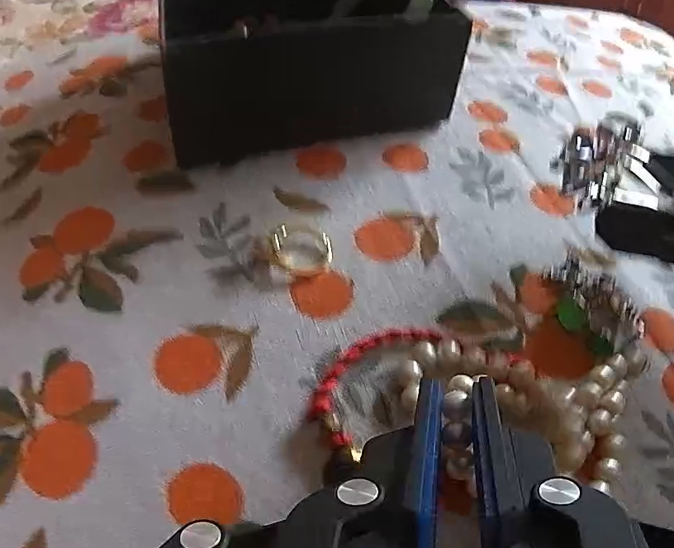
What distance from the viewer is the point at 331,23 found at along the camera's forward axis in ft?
0.57

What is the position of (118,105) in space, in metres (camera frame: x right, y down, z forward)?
(-0.116, -0.083, 0.235)

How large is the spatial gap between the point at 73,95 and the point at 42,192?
7.9 cm

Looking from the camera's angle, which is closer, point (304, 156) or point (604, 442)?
point (604, 442)

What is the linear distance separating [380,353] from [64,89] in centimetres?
23.3

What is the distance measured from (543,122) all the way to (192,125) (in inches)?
6.82

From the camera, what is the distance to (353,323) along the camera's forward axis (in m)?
0.16

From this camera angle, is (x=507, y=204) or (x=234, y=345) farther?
(x=507, y=204)

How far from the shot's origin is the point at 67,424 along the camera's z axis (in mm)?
135

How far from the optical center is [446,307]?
6.54 inches

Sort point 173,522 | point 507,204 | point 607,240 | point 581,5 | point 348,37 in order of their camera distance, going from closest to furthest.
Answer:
point 173,522 < point 607,240 < point 348,37 < point 507,204 < point 581,5

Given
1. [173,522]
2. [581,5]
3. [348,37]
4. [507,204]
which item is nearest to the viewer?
[173,522]

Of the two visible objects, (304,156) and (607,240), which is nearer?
(607,240)

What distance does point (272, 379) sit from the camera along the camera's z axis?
14.8cm

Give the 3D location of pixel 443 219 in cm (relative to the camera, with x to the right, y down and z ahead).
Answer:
(4.1, -2.1, 19.1)

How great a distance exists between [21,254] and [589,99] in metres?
0.30

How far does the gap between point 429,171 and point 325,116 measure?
50 mm

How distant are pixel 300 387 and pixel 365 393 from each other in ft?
0.06

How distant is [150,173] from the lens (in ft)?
0.67

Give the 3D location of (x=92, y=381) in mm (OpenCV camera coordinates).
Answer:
(-79, 33, 145)

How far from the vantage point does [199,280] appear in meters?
0.17

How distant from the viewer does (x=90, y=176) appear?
0.660 ft

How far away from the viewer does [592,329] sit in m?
0.15
